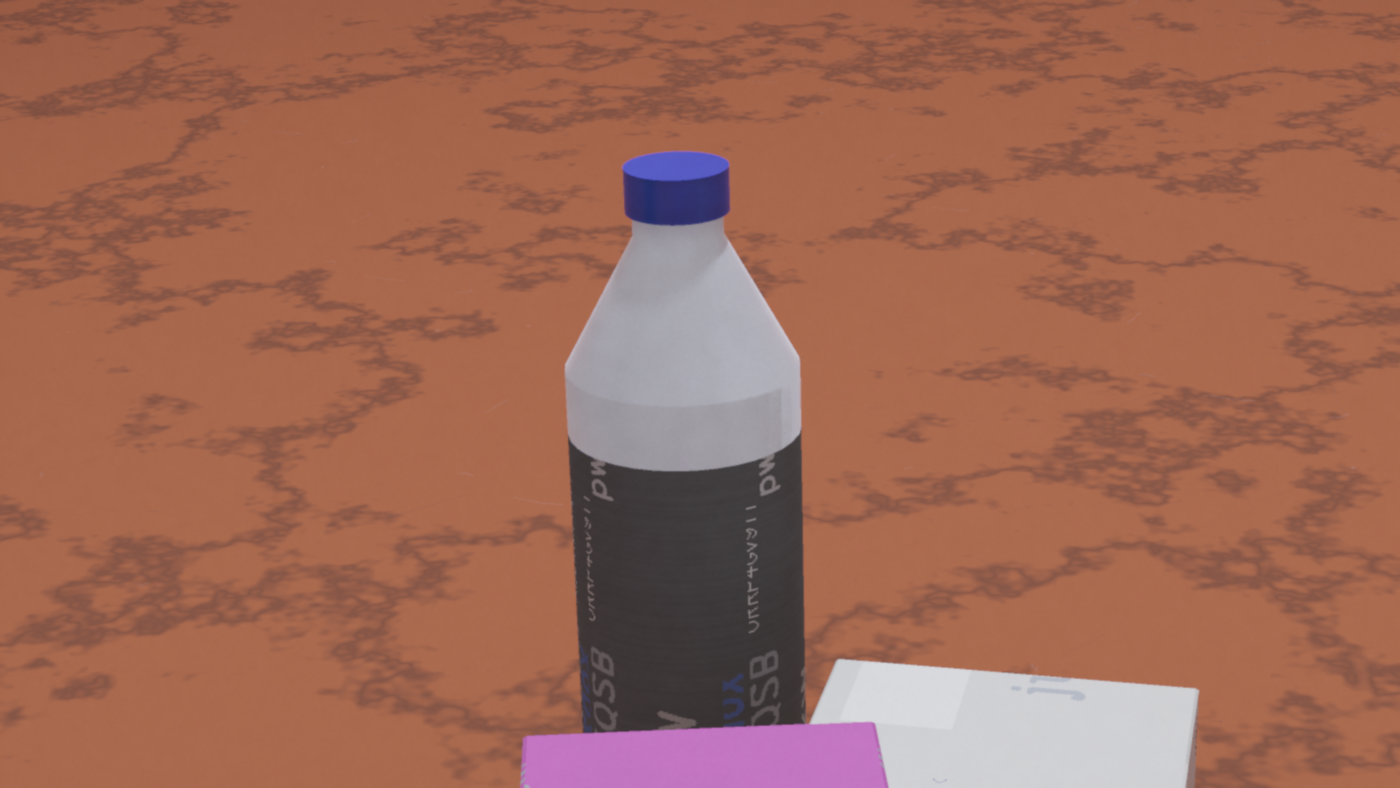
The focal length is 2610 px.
> From this vantage point, how far off is pixel (x=568, y=669)?
A. 40.3 cm
B. 87.5 cm
C. 18.6 cm
B
> Estimate the distance from the camera to the bottle at pixel (x=685, y=475).
A. 72.9 cm
B. 147.2 cm
A
> Farther one, pixel (x=229, y=124) or pixel (x=247, y=1)?
A. pixel (x=229, y=124)
B. pixel (x=247, y=1)
B
> Give the depth of pixel (x=1277, y=768) relative to the camera.
A. 224.0 cm
B. 133.7 cm
C. 79.8 cm
C
